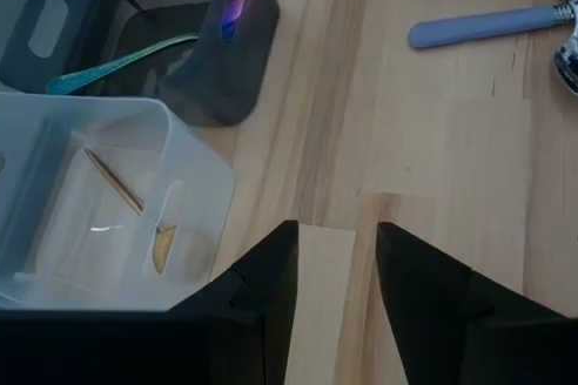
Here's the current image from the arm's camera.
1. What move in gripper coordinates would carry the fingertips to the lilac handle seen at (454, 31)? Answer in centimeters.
8.4 cm right; 6.1 cm up; 16.8 cm forward
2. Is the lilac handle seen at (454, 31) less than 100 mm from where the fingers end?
no
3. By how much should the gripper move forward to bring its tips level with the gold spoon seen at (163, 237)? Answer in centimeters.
approximately 10.2 cm
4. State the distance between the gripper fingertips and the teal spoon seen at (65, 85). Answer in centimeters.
approximately 31.4 cm
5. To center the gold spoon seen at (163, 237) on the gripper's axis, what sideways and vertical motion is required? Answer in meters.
0.096 m left; 0.055 m down
